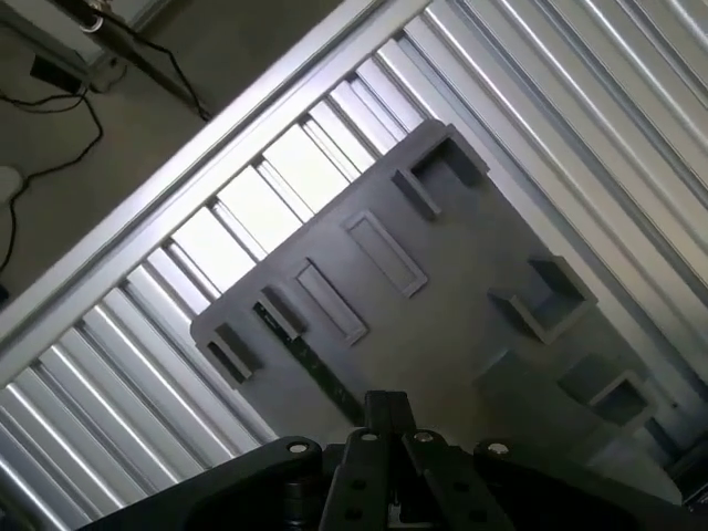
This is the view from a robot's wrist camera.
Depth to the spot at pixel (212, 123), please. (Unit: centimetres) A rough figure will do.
28 centimetres
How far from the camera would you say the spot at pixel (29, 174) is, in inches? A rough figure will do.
44 inches
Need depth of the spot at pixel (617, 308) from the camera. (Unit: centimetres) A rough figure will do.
28 centimetres
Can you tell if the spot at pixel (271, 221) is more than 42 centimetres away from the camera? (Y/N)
N
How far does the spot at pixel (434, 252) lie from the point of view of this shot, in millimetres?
271 millimetres
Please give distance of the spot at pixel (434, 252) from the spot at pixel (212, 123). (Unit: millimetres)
162 millimetres
